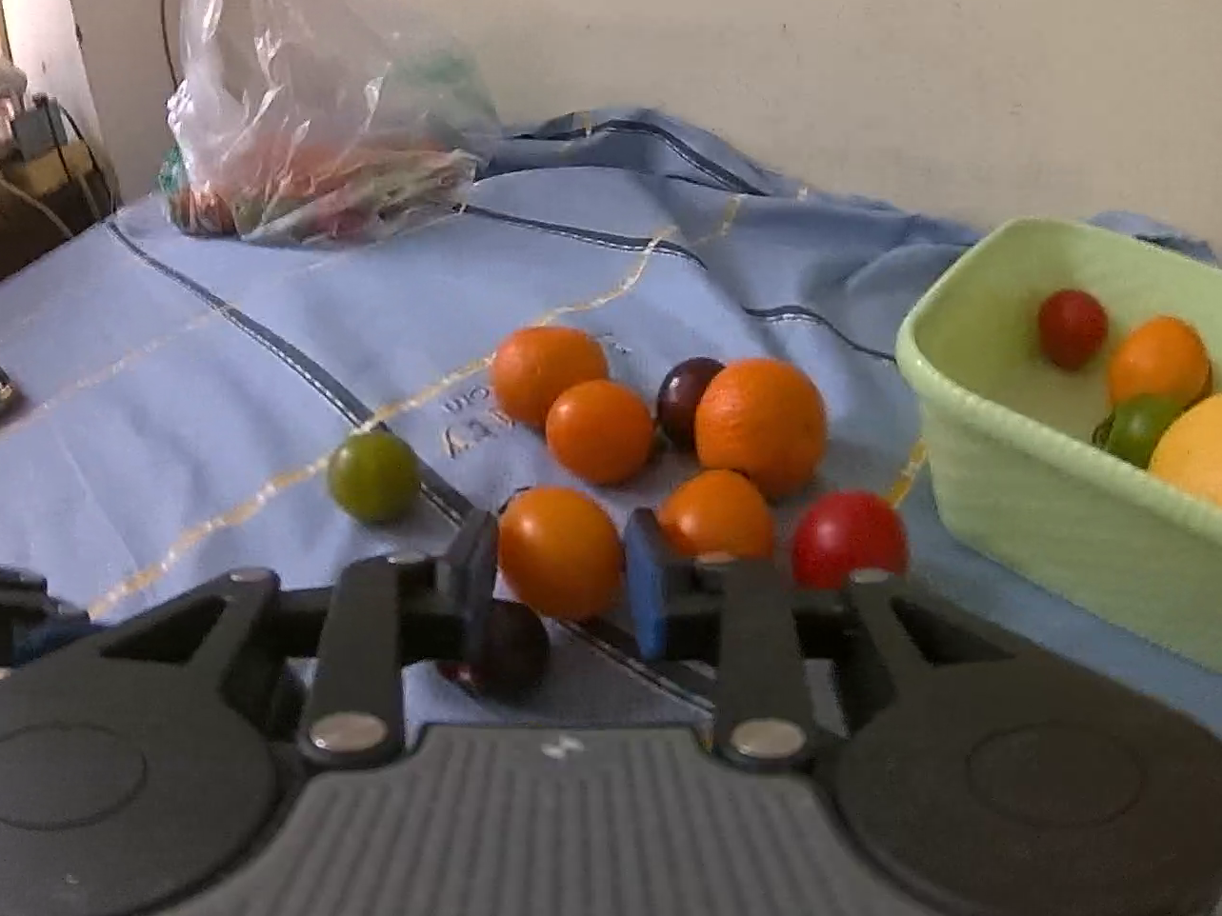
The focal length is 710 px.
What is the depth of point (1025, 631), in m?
0.137
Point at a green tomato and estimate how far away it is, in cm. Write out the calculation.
Location: (372, 476)
Edges: (342, 444), (410, 513)
Size in pixels = sqrt((410 - 342)^2 + (513 - 444)^2) = 97 px
True size ≈ 2.8 cm
Depth = focal length * true size / size in pixels = 710 * 2.8 / 97 = 20.5 cm
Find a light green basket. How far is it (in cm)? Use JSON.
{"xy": [1051, 512], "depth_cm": 13.2}
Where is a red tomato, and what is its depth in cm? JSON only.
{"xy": [849, 538], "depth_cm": 14.7}
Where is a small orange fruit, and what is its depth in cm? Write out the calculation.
Location: (561, 550)
Edges: (560, 487), (560, 619)
Size in pixels = 619 - 487 = 132 px
True size ≈ 3.0 cm
Depth = focal length * true size / size in pixels = 710 * 3.0 / 132 = 16.1 cm
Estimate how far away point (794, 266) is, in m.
0.311
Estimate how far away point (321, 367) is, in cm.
28.0
